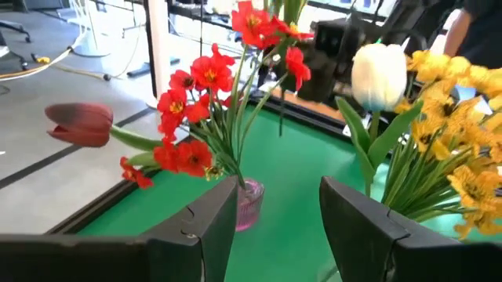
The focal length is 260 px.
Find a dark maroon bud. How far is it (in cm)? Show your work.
Location: (78, 124)
Edge pixels: (78, 103), (78, 145)
Size in pixels = 145 − 103 = 42 px
True size ≈ 3.5 cm
Depth = focal length × true size / size in pixels = 260 × 3.5 / 42 = 21.7 cm
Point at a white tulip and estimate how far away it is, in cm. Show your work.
Location: (379, 74)
Edge pixels: (378, 43), (378, 110)
Size in pixels = 110 − 43 = 67 px
True size ≈ 4.4 cm
Depth = focal length × true size / size in pixels = 260 × 4.4 / 67 = 17.1 cm
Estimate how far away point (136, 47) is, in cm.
322.2
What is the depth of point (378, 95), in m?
0.168
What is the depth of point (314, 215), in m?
0.458
